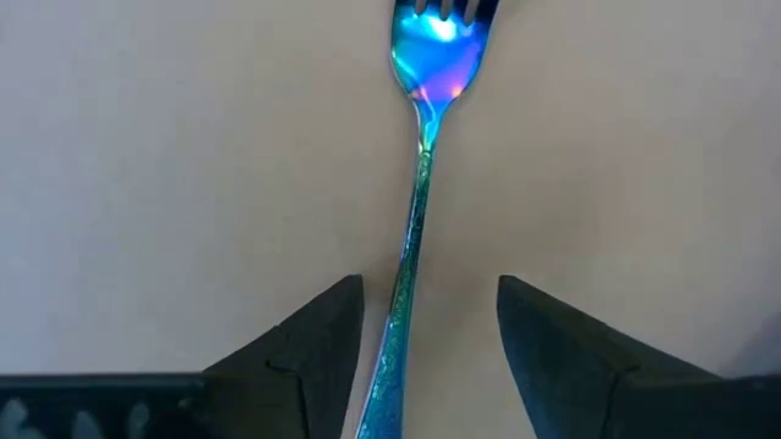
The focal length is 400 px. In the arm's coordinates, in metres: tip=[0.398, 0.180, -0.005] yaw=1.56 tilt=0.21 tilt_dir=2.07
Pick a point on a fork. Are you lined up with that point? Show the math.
Fork: pixel (415, 207)
Spot straight below the gripper: (430, 292)
Offset right in the image ≈ -0.007 m
Offset up in the image ≈ 0.027 m
Image right, in the arm's axes = (cos(yaw), sin(yaw)) = (cos(1.56), sin(1.56)) = (0.011, 1.000)
Image up, in the arm's axes = (-sin(yaw), cos(yaw)) = (-1.000, 0.011)
Move = offset right · image right + offset up · image up = -0.007 · (0.011, 1.000) + 0.027 · (-1.000, 0.011) = (-0.027, -0.007) m
Goal = tip + move = (0.398, 0.180) + (-0.027, -0.007) = (0.371, 0.173) m
Length of the move = √((-0.027)² + (-0.007)²) = 0.028 m
Lined up (within 0.02 m)? 0.028 ≥ 0.02, so no
